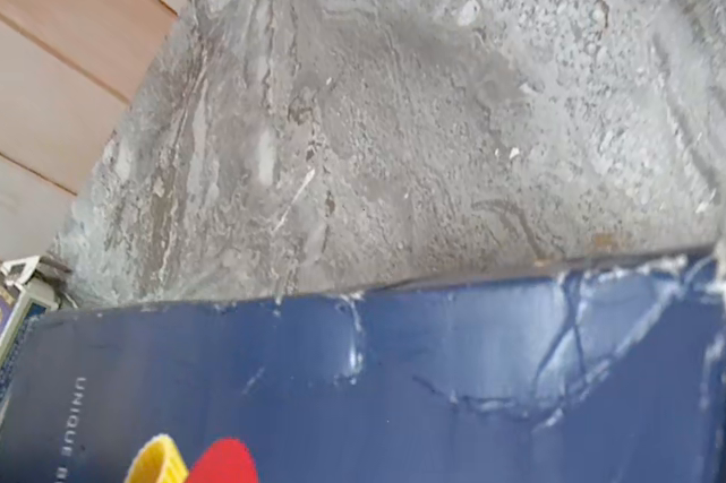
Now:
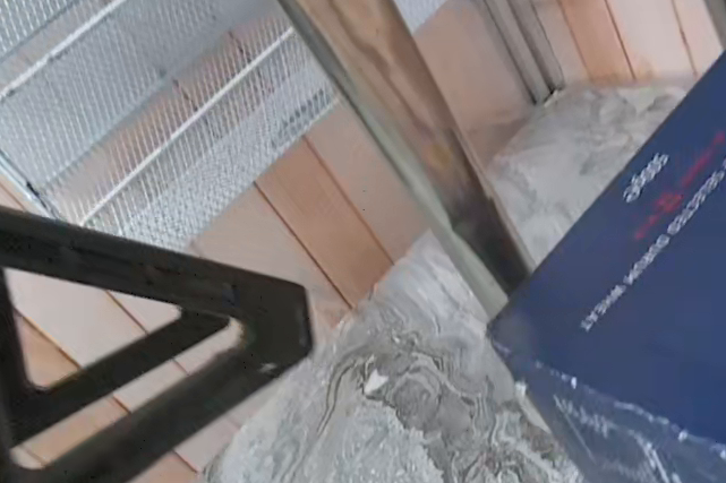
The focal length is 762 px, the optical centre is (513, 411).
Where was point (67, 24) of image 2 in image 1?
out of view
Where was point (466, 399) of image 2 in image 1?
out of view
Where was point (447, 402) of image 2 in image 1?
out of view
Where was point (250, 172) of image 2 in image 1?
out of view
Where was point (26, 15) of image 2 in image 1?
out of view
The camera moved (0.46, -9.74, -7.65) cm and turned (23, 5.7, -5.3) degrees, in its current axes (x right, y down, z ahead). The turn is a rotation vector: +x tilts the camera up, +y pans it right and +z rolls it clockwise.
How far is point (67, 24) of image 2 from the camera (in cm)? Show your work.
In image 1: out of view, so can't triangulate
Depth: about 49.8 cm
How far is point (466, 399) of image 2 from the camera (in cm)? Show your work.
In image 1: out of view, so can't triangulate
Depth: about 45.2 cm
